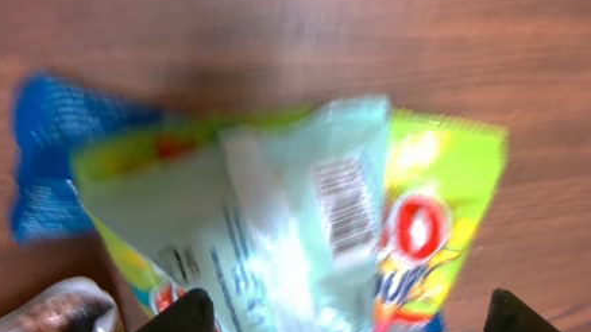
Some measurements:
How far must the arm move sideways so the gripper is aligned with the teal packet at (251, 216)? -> The TCP must translate sideways to align with the teal packet at (251, 216), by 23 mm to the left.
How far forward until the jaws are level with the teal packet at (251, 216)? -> The axial distance from the jaws to the teal packet at (251, 216) is 24 mm.
